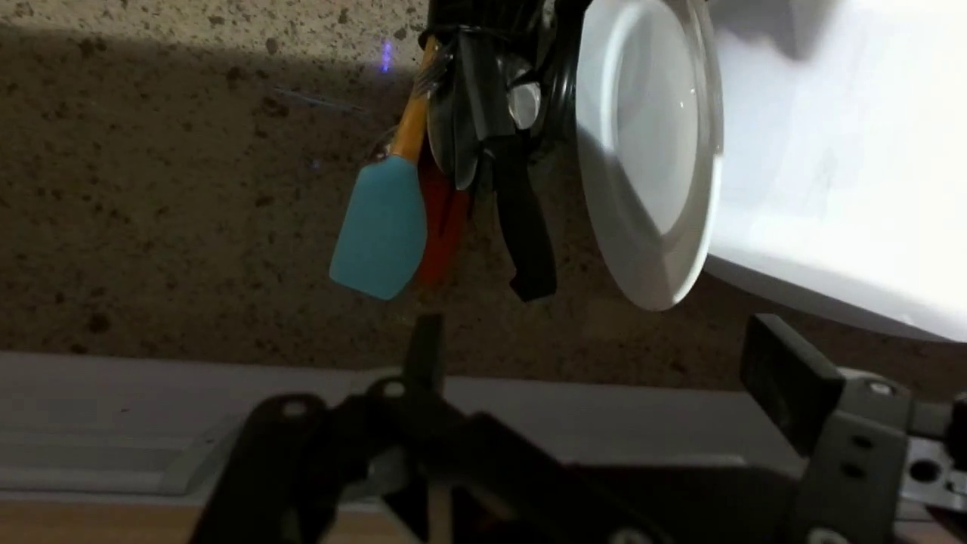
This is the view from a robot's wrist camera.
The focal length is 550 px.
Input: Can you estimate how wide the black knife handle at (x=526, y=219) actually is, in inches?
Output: 1.1
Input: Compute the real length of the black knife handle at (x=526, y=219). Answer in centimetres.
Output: 10.7
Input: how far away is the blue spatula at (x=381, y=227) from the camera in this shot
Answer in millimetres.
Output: 357
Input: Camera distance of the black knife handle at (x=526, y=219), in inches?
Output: 14.1
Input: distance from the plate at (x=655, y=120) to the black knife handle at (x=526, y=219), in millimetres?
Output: 99
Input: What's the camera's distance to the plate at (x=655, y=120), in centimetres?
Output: 34.1
